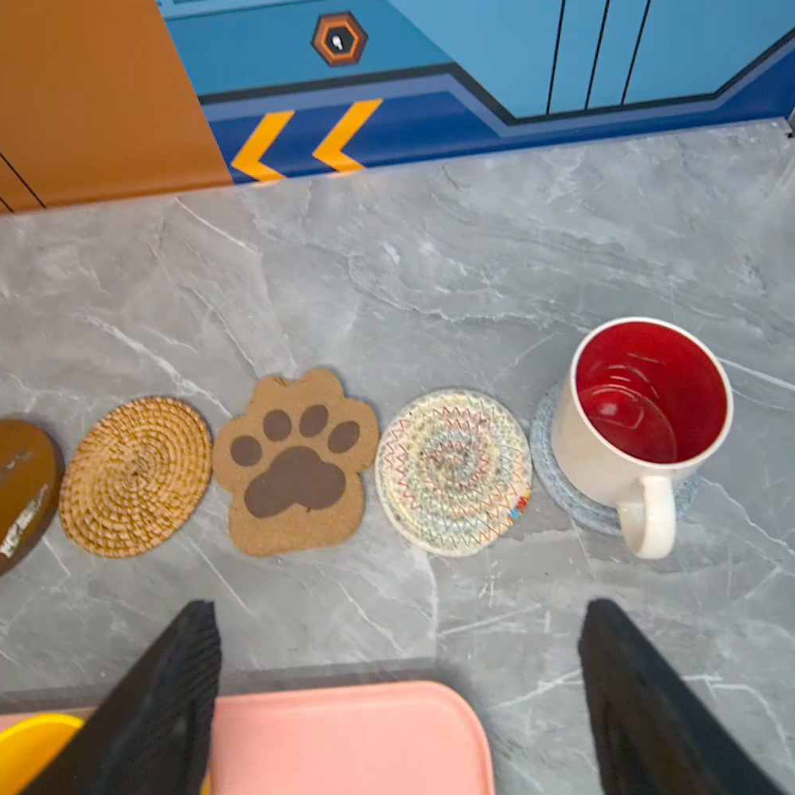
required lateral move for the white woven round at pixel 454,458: Right
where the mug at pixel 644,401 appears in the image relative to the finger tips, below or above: Above
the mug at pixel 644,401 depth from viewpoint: 0.357 metres
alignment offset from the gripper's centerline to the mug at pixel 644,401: Right: 0.162 metres, down: 0.118 metres
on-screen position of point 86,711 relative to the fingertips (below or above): Below
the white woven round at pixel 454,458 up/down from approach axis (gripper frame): Down: 0.152 metres
